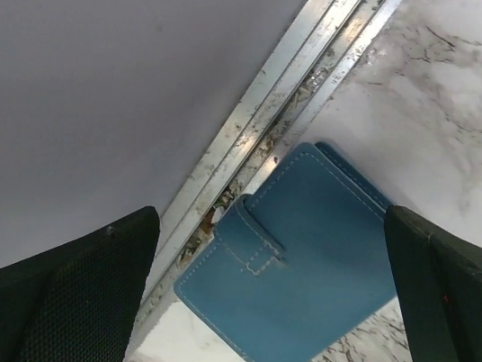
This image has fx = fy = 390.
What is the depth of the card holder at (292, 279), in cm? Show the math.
True size ≈ 7.6 cm
Edge pixels: (235, 204), (360, 321)
Size in the image = √((360 - 235)² + (321 - 204)²) = 171 px
Distance = focal length · true size / size in the image = 390 · 7.6 / 171 = 17.3 cm
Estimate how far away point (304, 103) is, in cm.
17.7
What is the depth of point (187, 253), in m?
0.22
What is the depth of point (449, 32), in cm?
15.2
